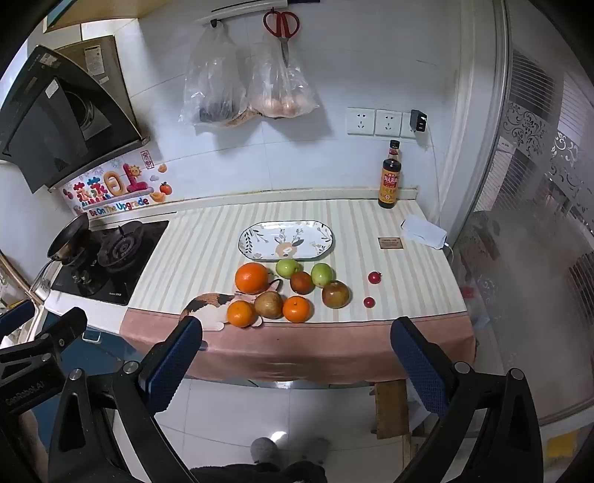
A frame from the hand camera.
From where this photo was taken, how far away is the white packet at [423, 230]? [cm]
66.7 cm from the camera.
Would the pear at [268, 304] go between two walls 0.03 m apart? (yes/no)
No.
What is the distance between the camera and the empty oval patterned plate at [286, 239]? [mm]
704 mm, roughly.
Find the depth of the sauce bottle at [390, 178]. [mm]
Its depth is about 691 mm.
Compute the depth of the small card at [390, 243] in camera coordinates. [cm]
Looks like 67.0 cm.
